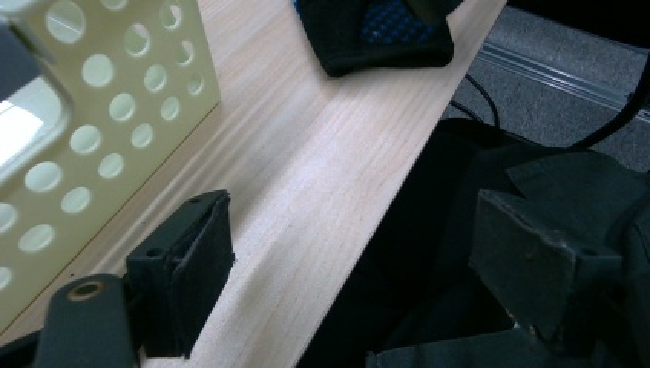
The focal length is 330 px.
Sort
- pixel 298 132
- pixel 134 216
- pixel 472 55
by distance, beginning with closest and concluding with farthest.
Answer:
pixel 134 216, pixel 298 132, pixel 472 55

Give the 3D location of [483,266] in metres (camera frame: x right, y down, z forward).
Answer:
(0.039, 0.020, 0.082)

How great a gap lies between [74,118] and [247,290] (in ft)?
0.245

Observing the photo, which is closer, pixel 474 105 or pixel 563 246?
pixel 563 246

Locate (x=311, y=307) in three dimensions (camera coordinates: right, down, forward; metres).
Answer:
(-0.005, 0.043, 0.116)

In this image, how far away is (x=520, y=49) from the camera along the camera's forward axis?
3.932 ft

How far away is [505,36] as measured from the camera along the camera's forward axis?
123.4 cm

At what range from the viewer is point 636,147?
102.2 centimetres

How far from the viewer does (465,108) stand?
1.069 meters

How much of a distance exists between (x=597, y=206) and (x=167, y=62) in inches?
10.83

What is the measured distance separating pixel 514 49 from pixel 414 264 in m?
1.247

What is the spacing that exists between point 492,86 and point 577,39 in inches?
17.69

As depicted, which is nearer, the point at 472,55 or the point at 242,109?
the point at 242,109

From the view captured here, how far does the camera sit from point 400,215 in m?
0.276

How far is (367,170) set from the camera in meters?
0.143

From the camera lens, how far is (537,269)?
0.218 feet

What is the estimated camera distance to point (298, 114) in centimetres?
15.7
